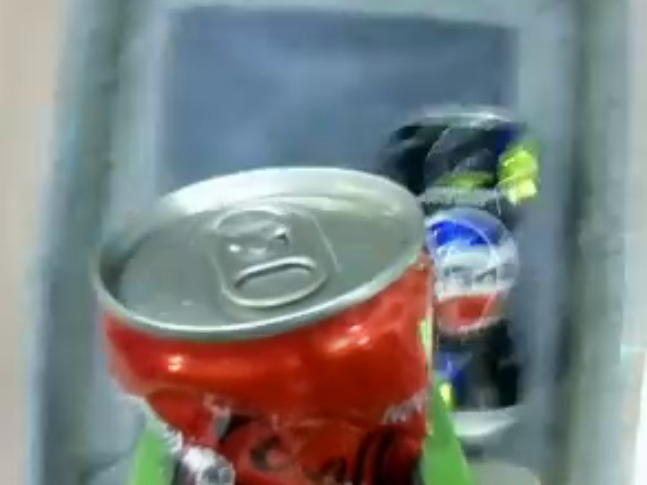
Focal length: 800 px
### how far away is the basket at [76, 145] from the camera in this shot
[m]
I'd say 0.293 m.

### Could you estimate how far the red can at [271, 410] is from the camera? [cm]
It's 12.3 cm away.

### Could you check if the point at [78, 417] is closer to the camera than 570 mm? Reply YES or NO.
YES

